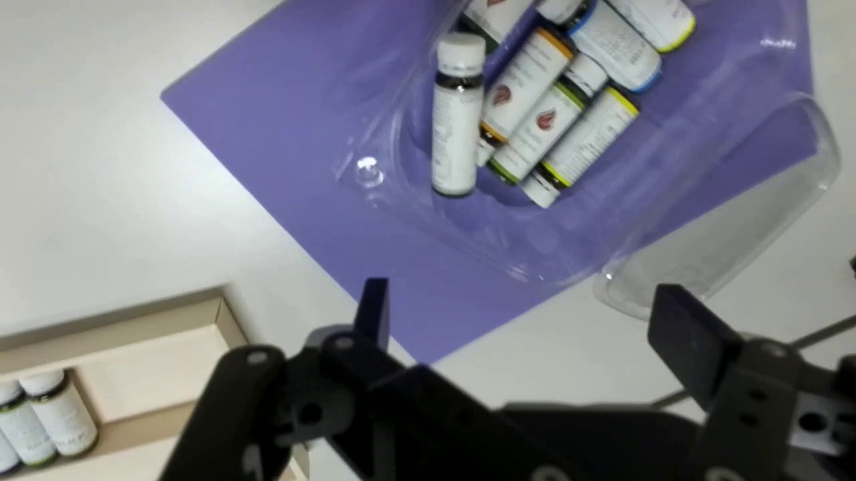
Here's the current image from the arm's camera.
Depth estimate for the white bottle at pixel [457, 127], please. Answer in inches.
About 9in
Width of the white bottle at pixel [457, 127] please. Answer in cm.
About 2cm
